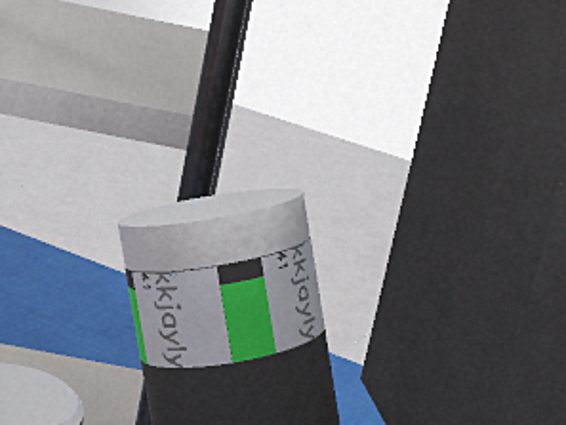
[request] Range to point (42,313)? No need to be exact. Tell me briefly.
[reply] Approximately 993 millimetres.
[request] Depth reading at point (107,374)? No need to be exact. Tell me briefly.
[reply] About 885 millimetres from the camera.
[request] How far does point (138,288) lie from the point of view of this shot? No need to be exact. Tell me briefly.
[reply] The depth is 456 millimetres.
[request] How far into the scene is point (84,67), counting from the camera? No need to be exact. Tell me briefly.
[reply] The depth is 684 millimetres.
